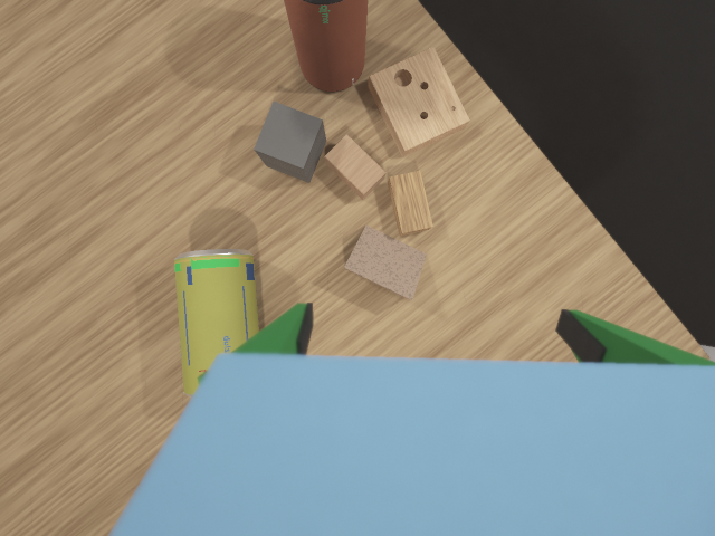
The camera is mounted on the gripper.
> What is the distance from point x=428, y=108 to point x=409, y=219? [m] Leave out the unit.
0.110
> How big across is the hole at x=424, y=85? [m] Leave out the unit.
0.008
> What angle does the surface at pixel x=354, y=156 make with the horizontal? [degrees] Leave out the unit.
0
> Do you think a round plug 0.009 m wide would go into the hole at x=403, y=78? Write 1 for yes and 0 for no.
1
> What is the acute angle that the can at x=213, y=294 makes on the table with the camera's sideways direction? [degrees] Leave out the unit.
85
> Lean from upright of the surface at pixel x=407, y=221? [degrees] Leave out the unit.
89
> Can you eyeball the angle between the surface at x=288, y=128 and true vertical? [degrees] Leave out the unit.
90
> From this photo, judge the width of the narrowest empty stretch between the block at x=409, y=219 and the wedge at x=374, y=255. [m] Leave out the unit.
0.004
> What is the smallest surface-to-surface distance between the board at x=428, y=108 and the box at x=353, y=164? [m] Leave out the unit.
0.029
